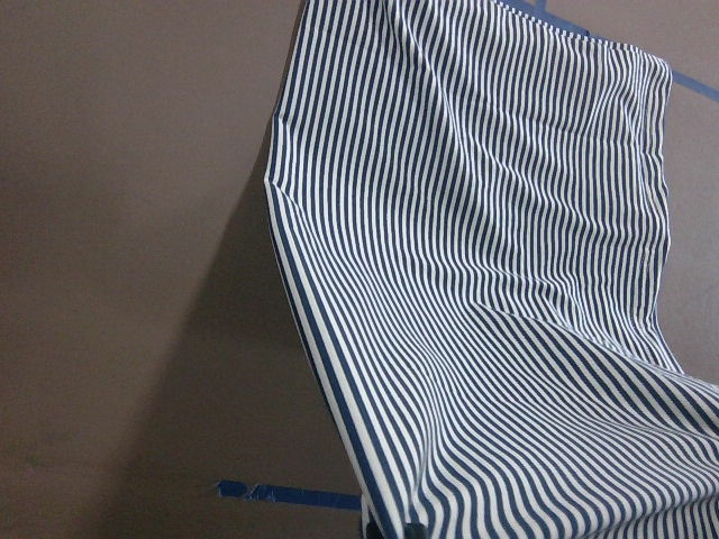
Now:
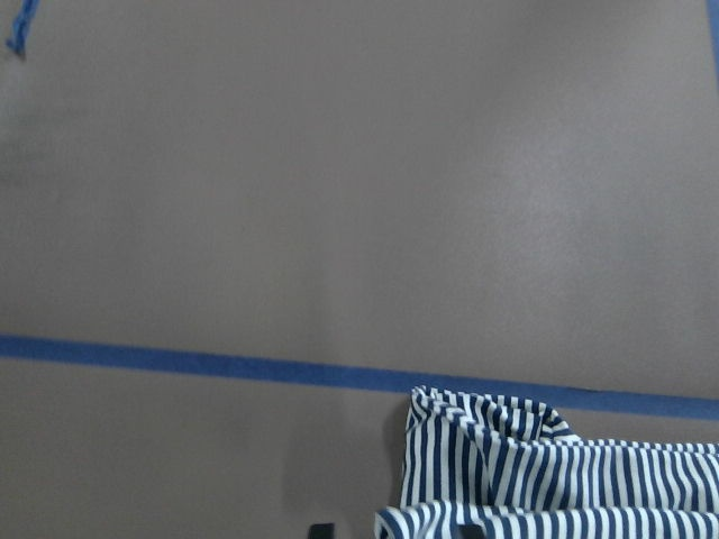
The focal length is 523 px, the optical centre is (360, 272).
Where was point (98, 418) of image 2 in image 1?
out of view
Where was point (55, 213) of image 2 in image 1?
out of view
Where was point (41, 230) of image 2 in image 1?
out of view
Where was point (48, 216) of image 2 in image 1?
out of view
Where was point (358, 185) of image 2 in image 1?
out of view
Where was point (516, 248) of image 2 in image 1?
out of view
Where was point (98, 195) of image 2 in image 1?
out of view
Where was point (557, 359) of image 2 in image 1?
out of view
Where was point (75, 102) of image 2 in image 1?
out of view
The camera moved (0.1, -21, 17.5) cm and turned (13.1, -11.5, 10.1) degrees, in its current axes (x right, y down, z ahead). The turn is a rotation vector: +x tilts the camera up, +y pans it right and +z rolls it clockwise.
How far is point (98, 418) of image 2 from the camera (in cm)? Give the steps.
Match in image 1: out of view, so can't triangulate
Estimated depth ≈ 22.8 cm
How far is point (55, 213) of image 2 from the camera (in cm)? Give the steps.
Match in image 1: out of view, so can't triangulate
Estimated depth ≈ 25.4 cm
